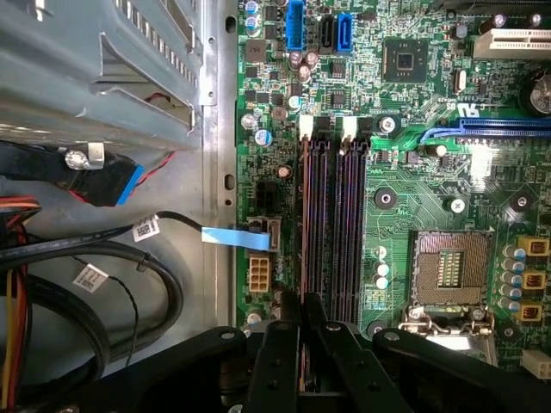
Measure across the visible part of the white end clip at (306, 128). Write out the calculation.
Physical size ~ 1.2 cm
Opposite edges: (306, 115), (306, 140)
Apparent size = 140 - 115 = 25 px
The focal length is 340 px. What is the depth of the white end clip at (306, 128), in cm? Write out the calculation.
Distance = focal length * physical size / apparent size = 340 * 1.2 / 25 = 16.3 cm
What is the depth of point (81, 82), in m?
0.070
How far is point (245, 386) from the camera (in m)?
0.109
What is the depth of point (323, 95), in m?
0.177
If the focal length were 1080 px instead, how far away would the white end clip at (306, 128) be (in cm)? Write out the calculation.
Distance = focal length * physical size / apparent size = 1080 * 1.2 / 25 = 51.8 cm
